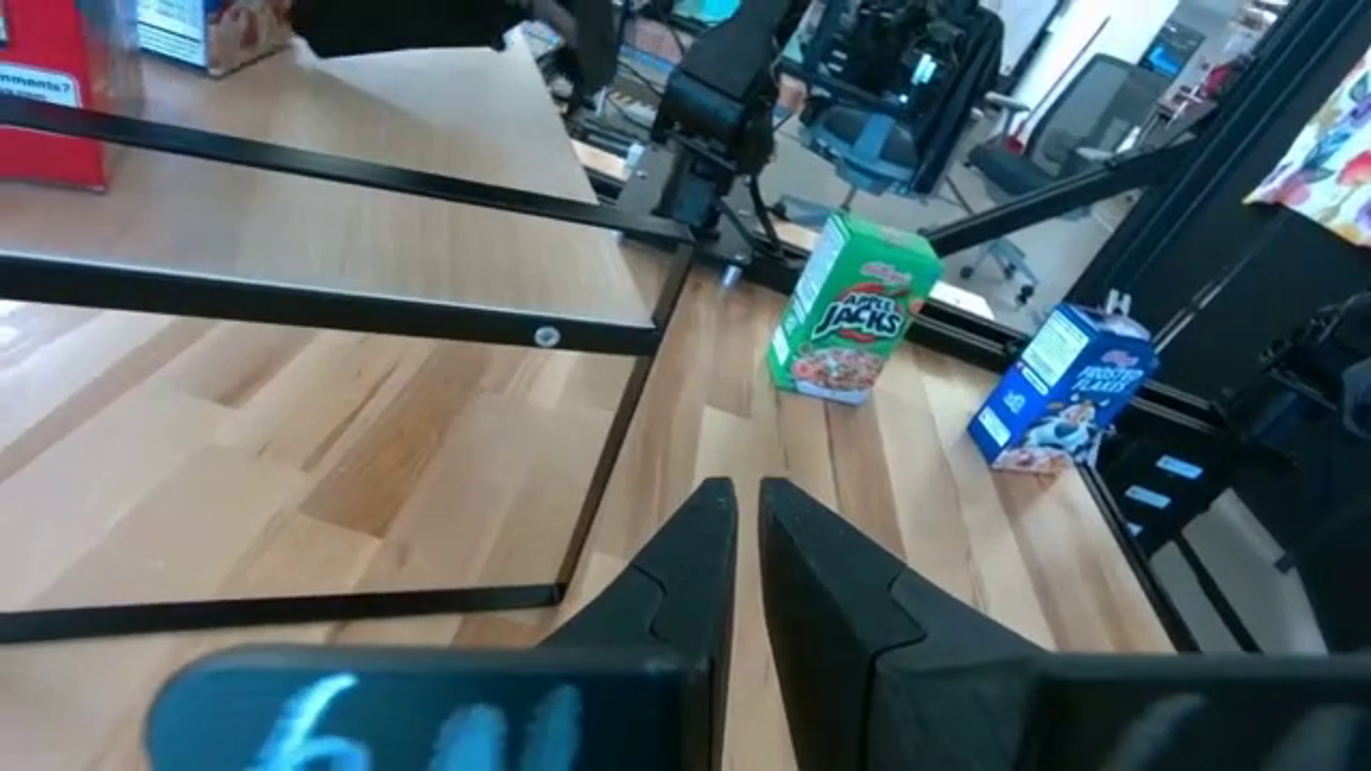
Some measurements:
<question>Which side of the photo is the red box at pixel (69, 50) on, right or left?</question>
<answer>left</answer>
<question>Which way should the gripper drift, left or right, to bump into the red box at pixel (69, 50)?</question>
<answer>left</answer>
